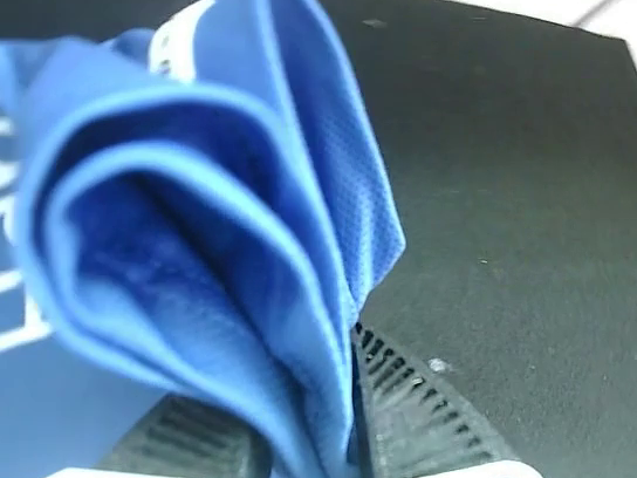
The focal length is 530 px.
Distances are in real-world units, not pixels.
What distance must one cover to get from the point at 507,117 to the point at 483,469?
0.821 ft

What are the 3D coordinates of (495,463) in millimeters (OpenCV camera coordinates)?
(27, 34, 80)

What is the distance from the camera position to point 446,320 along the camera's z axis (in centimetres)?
23.6

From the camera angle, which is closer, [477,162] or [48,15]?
[48,15]

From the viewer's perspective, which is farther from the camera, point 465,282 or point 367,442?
point 465,282

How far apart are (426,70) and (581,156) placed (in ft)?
0.344

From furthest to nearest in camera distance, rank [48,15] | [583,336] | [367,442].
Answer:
[583,336], [48,15], [367,442]

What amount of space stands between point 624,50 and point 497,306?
0.745 feet

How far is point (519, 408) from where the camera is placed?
0.235 metres

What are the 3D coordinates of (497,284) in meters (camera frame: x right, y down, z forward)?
(0.086, 0.022, 0.253)

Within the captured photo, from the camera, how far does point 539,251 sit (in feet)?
0.885

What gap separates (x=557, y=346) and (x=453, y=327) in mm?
58

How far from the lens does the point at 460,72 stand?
0.956 ft

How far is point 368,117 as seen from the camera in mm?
258

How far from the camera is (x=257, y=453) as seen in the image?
91mm

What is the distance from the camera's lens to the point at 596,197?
0.298 metres

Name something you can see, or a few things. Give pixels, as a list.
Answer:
- blue shirt [196, 236]

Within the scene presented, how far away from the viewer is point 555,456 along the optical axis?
0.233 metres
